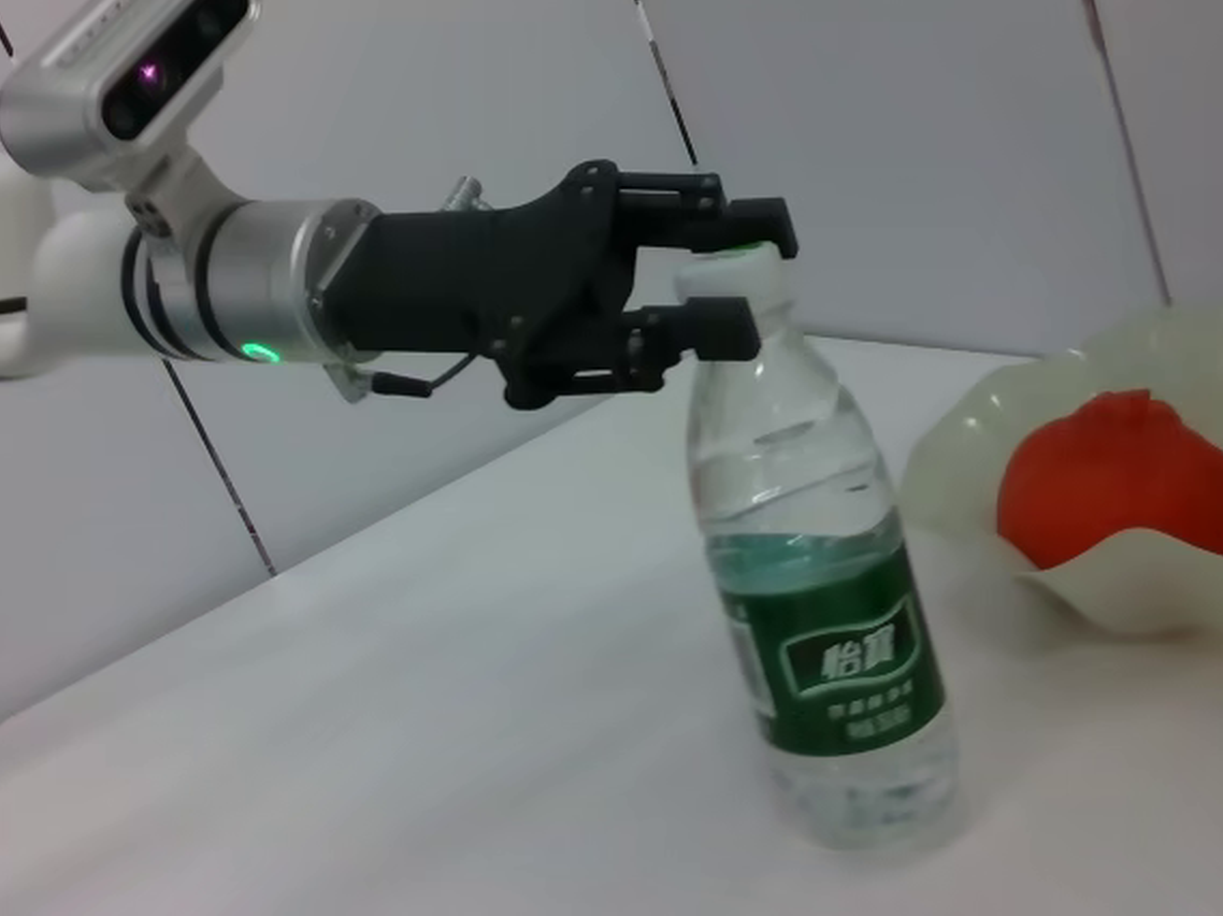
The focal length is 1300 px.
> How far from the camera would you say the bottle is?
Depth: 14.5in.
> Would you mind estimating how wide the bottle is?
About 2.2in, judging by the image.
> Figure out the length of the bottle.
I'd put the bottle at 7.5in.
